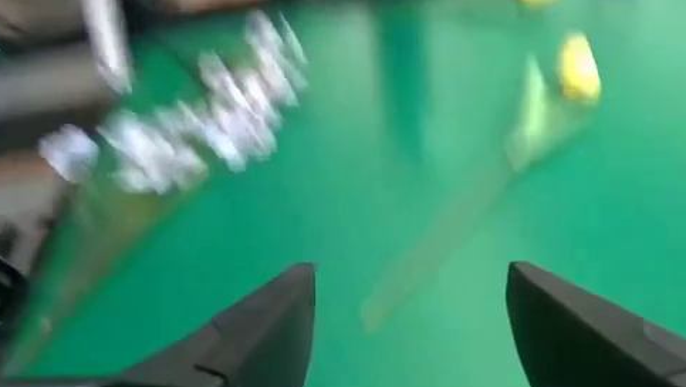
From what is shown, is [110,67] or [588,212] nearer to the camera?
[588,212]

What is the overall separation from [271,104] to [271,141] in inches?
2.22

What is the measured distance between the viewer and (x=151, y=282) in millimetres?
352

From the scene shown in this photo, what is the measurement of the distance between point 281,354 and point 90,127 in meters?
0.524

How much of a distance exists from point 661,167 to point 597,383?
0.334 m

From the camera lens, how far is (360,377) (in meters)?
0.272

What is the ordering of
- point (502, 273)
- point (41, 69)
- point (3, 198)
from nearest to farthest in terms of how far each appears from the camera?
1. point (502, 273)
2. point (3, 198)
3. point (41, 69)

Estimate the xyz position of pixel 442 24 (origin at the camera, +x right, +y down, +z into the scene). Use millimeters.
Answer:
(114, -191, 519)

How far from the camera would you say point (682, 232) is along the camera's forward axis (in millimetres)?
294

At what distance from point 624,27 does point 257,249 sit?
1.390ft

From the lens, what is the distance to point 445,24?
1.700ft

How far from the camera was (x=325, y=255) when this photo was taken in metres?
0.337

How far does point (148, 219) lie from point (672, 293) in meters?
0.393

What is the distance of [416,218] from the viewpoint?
1.130 feet

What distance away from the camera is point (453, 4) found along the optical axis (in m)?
0.546

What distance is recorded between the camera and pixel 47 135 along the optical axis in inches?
20.92

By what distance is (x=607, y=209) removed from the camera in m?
0.317

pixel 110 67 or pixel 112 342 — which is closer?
pixel 112 342

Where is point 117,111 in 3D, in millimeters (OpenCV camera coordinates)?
(-248, -90, 521)

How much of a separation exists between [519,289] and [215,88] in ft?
1.351

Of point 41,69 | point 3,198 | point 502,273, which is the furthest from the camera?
point 41,69

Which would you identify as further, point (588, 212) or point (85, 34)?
point (85, 34)

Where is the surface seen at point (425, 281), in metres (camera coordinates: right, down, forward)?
(0.056, 0.059, 0.308)
